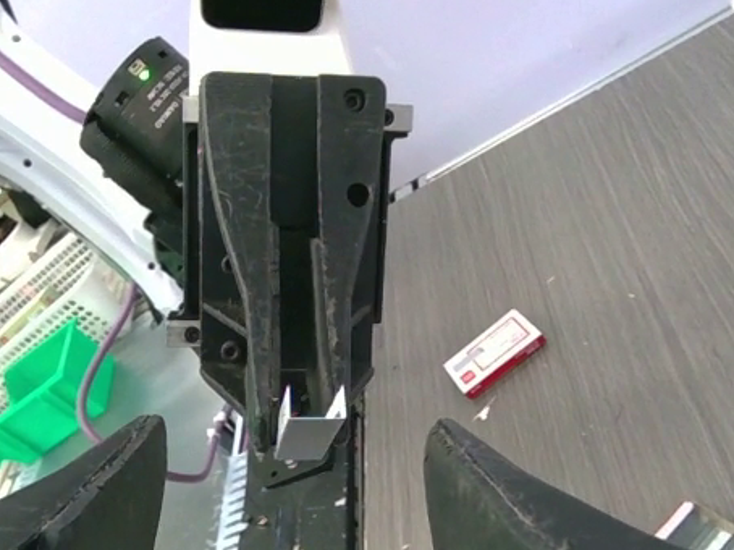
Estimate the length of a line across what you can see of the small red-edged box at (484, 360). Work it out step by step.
Real size ≈ 6.6 cm
Opposite edges: (456, 382), (530, 325)
Apparent size = √((530 − 456)² + (382 − 325)²) = 93 px
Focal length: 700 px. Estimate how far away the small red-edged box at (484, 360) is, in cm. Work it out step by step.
Depth = focal length × real size / apparent size = 700 × 6.6 / 93 = 49.7 cm
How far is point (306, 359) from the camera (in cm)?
20.1
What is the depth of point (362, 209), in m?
0.21
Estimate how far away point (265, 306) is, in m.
0.19
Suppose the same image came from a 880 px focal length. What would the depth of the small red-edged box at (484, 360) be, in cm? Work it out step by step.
Depth = focal length × real size / apparent size = 880 × 6.6 / 93 = 62.5 cm
